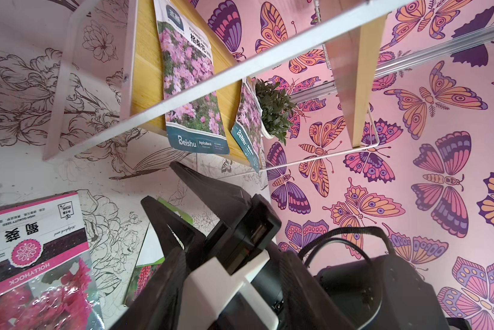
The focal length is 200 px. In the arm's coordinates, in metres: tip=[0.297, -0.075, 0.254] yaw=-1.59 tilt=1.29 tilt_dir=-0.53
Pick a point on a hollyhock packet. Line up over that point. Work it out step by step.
Hollyhock packet: pixel (26, 281)
Going straight down, the gripper lands at: (206, 261)
Error right in the picture ≈ 0.007 m, after correcting for the viewing angle (in raw pixels, the point is left of the landing spot)
Error up in the picture ≈ -0.013 m
Picture right, in the arm's axes = (cos(yaw), sin(yaw)) = (cos(-1.59), sin(-1.59)) = (-0.019, -1.000)
Picture up, in the arm's axes = (-sin(yaw), cos(yaw)) = (1.000, -0.019)
Move = error right × picture right + error up × picture up = 0.007 × (-0.019, -1.000) + (-0.013) × (1.000, -0.019) = (-0.013, -0.007) m
New position = tip + move = (0.297, -0.075) + (-0.013, -0.007) = (0.284, -0.082) m
Distance to move = √((-0.013)² + (-0.007)²) = 0.015 m
Lined up to begin with (within 0.02 m)? 0.015 < 0.02, so yes
